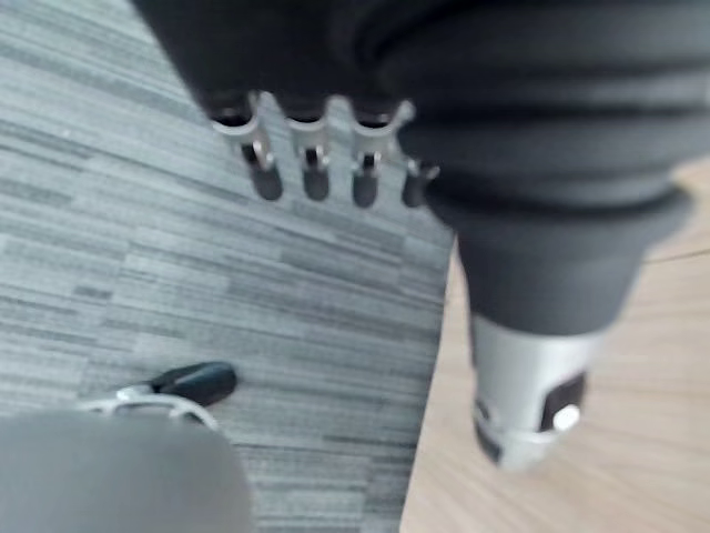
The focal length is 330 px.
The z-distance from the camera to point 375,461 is 0.612m.
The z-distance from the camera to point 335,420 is 0.597m.
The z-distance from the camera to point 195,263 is 0.555m.
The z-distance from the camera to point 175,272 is 0.542m.
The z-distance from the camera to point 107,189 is 0.527m.
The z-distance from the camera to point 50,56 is 0.528m.
